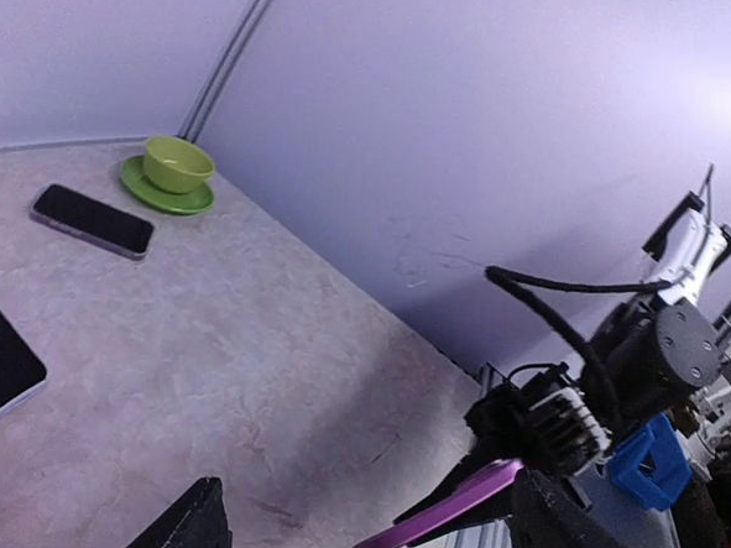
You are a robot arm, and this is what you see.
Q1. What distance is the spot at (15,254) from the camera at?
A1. 334 mm.

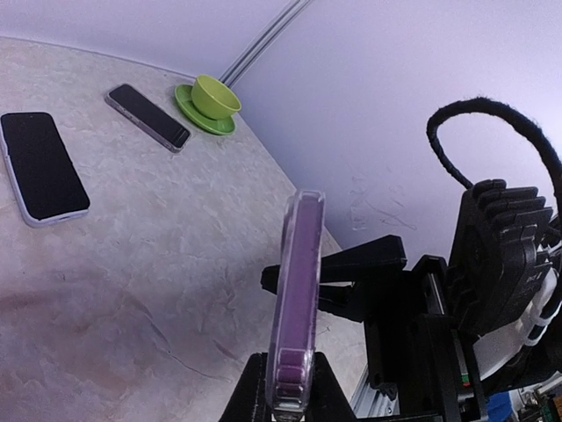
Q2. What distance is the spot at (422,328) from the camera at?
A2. 128 mm.

